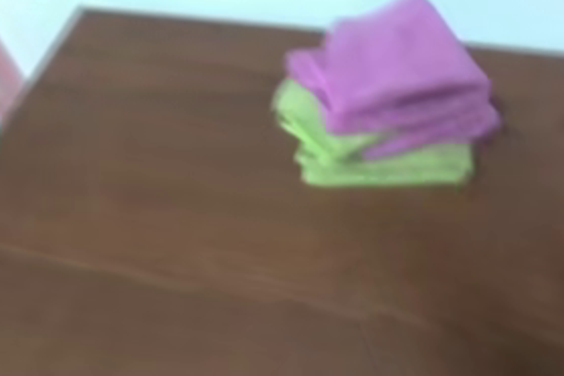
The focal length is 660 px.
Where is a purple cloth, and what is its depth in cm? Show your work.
Pixel: (395, 81)
Edges: (327, 129), (464, 46)
Apparent size = √((464 − 327)² + (129 − 46)²) = 160 px
Physical size ≈ 14.4 cm
Distance = focal length × physical size ÷ apparent size = 660 × 14.4 ÷ 160 = 59.4 cm
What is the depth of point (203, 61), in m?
0.76
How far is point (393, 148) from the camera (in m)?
0.60
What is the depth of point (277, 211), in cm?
63.4
